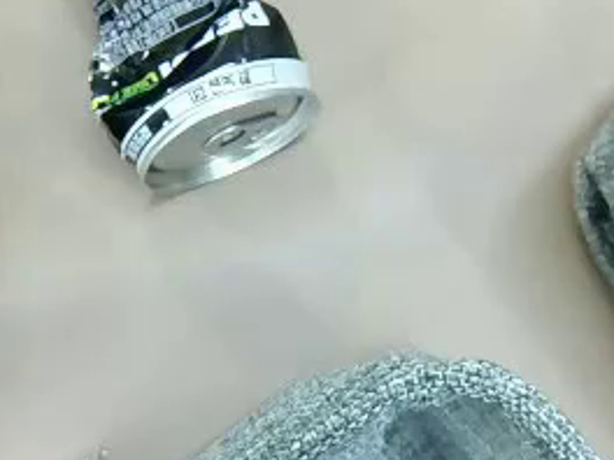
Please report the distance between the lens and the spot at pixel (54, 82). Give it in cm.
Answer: It's 26.2 centimeters away.
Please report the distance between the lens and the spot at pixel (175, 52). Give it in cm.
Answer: It's 21.6 centimeters away.
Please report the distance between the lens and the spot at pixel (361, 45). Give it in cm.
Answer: It's 26.7 centimeters away.
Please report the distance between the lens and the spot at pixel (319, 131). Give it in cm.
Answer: It's 26.1 centimeters away.
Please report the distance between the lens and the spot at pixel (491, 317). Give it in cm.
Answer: It's 25.2 centimeters away.
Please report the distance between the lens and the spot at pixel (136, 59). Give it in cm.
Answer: It's 22.0 centimeters away.
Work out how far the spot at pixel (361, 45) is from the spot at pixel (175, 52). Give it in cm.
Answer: Around 7.4 centimeters.
